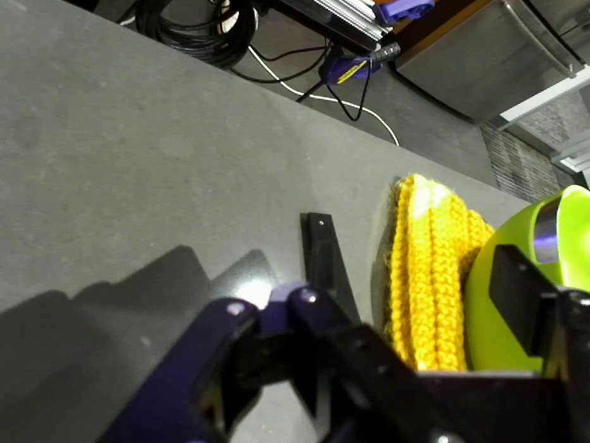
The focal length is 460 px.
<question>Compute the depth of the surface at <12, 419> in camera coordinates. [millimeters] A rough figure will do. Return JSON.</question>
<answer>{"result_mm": 149}</answer>
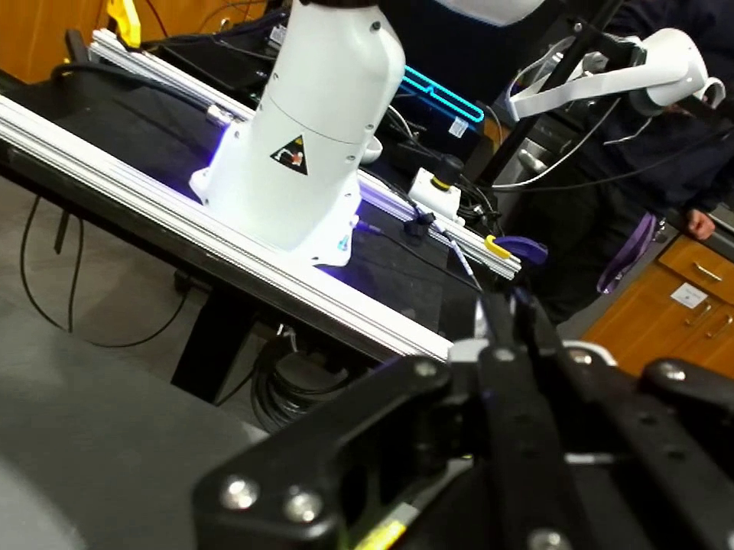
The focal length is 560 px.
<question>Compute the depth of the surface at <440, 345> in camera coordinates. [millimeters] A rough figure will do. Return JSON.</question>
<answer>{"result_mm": 548}</answer>
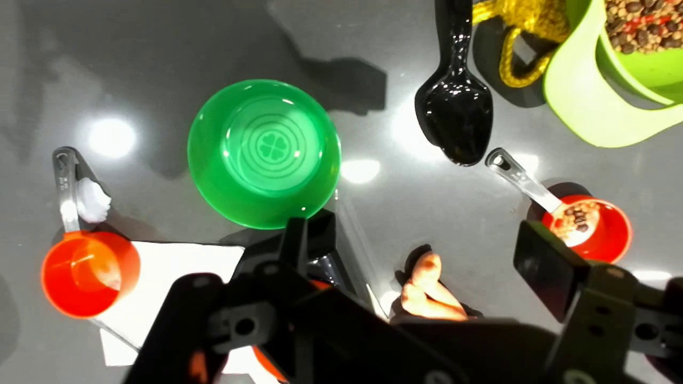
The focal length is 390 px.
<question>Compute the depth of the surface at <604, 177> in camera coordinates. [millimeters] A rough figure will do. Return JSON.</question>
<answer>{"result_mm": 362}</answer>
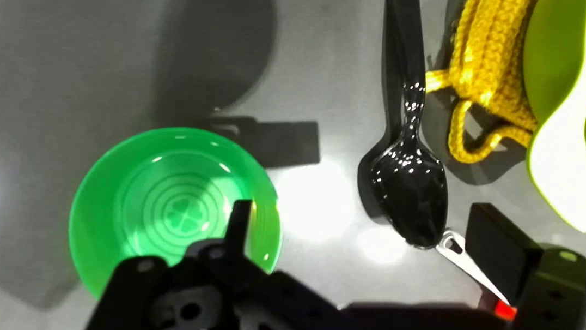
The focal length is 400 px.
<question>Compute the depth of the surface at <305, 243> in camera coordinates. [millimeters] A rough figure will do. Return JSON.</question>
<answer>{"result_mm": 295}</answer>
